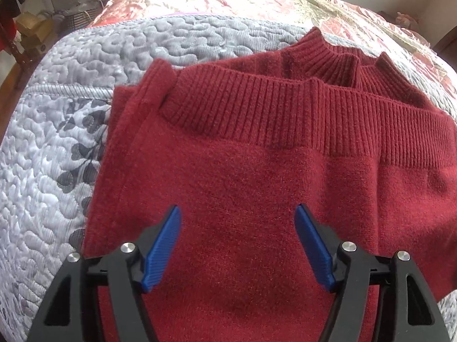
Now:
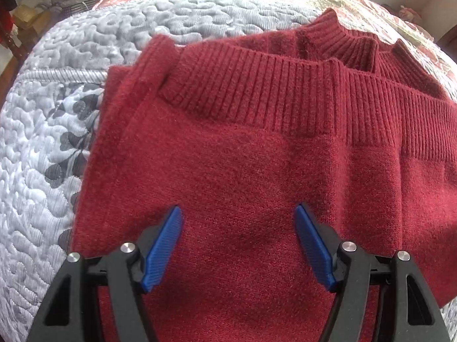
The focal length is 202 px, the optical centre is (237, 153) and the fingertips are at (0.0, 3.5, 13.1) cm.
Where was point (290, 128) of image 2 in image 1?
[272, 142]
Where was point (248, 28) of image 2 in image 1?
[239, 50]
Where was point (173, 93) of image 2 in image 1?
[172, 112]
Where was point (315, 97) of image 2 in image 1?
[295, 114]
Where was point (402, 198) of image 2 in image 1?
[379, 203]
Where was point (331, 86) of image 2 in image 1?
[310, 104]
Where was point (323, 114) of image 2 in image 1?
[301, 129]
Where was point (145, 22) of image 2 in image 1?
[146, 43]
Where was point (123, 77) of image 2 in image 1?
[128, 98]
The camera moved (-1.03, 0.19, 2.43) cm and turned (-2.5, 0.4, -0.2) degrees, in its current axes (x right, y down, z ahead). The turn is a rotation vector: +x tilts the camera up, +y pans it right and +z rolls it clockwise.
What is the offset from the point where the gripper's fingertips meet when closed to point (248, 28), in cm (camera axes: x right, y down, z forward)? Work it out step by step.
Same point in image 1: (239, 50)
Lens distortion: too large to triangulate
Depth by eye ≈ 18.0 cm
Right of the camera ≈ 1.2 cm
Down from the camera ≈ -12.9 cm
From the fingertips = (right, down, depth) − fingertips = (1.2, -12.9, 18.0) − (0.0, 3.5, 13.1) = (1.2, -16.4, 4.9) cm
Between the fingers? no
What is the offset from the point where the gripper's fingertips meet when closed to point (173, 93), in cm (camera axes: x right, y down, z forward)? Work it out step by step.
Same point in image 1: (172, 112)
Lens distortion: small
With the camera's turn undone = (172, 112) rotated by (2.5, -0.4, 0.2) degrees = (170, 102)
Disparity in y = 102 − 93 = 9 px, too small to triangulate
Depth by eye ≈ 14.5 cm
Right of the camera ≈ -4.9 cm
Down from the camera ≈ -4.6 cm
From the fingertips = (right, down, depth) − fingertips = (-4.9, -4.6, 14.5) − (0.0, 3.5, 13.1) = (-4.9, -8.1, 1.4) cm
Between the fingers? no
